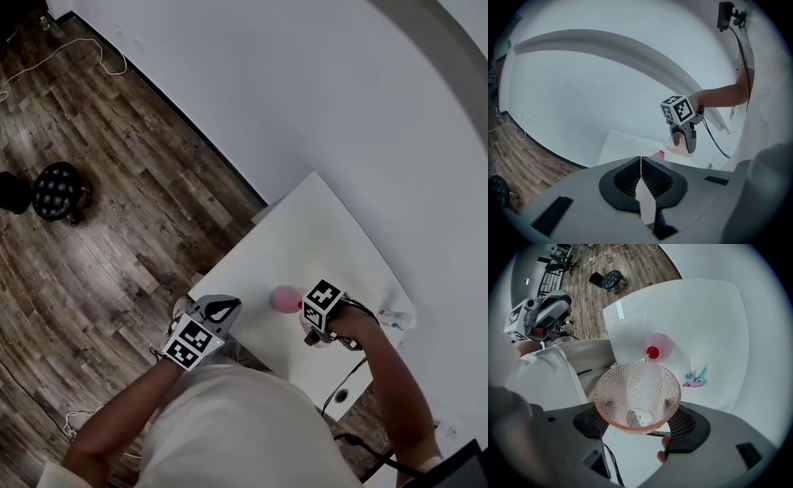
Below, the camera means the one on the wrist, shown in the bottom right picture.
What is the depth value of the tilted cup at (x=638, y=387) in mm?
Answer:
101 mm
How far does the camera sit from the point at (x=593, y=310) in mm?
Answer:
1083 mm
Which is nearest the camera out of the point at (x=622, y=324) and the pink container at (x=658, y=346)?
Answer:
the pink container at (x=658, y=346)
In this picture, how far from the camera is the point at (x=588, y=334) in mm?
Answer:
1306 mm
Can you tell how far the point at (x=617, y=380) is from the camera in mm?
Answer:
91 mm
Looking at this photo, what's the depth of the point at (x=610, y=326) in mm?
Answer:
272 mm
At what distance from the camera does the point at (x=687, y=320) appear in mm?
Answer:
185 mm
The point at (x=679, y=338) is how far from the camera in mm?
Answer:
212 mm
